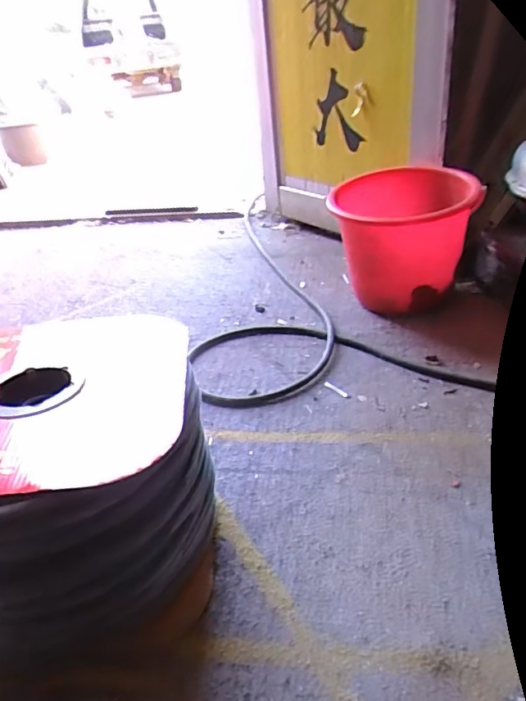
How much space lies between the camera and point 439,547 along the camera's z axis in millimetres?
520

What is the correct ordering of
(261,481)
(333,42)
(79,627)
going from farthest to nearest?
(333,42)
(261,481)
(79,627)

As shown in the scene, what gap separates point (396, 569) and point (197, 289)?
0.701m

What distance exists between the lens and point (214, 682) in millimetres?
433

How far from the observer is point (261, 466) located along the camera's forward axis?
0.644 metres

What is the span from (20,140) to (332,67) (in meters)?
1.966

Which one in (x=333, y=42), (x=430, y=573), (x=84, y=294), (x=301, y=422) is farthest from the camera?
(x=84, y=294)

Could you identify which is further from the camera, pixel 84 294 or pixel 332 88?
pixel 84 294

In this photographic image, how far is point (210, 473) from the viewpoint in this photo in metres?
0.537

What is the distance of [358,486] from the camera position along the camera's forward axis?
600 millimetres

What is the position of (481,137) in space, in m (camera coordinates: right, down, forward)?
(0.420, -0.411, 1.035)

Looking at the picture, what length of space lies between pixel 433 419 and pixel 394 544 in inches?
8.07

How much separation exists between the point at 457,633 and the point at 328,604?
110 millimetres

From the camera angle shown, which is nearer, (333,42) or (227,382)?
(227,382)

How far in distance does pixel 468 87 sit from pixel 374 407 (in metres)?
0.576

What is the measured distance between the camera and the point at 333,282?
40.27 inches

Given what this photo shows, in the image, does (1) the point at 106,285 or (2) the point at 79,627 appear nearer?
(2) the point at 79,627

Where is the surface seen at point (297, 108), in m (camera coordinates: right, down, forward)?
(0.070, -0.486, 1.079)

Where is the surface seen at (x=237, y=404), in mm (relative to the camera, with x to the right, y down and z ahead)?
(-36, 75, 751)

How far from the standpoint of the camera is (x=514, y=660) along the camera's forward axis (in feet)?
1.393

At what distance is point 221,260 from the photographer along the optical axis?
117.3 centimetres

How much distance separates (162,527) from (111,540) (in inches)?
1.86

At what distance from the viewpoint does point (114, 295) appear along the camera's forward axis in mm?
1072
